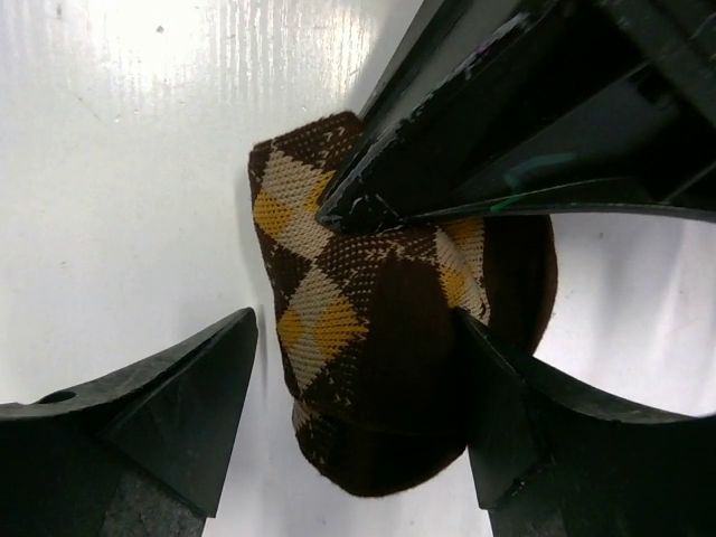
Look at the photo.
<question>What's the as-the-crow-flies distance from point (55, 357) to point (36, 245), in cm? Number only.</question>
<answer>3.9</answer>
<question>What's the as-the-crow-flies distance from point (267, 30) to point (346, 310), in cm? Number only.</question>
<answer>9.5</answer>
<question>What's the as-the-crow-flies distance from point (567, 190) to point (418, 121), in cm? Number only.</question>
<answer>4.4</answer>
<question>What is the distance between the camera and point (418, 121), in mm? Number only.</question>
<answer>94</answer>
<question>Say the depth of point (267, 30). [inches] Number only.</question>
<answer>5.6</answer>
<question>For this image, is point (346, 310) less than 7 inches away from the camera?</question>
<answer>Yes.</answer>
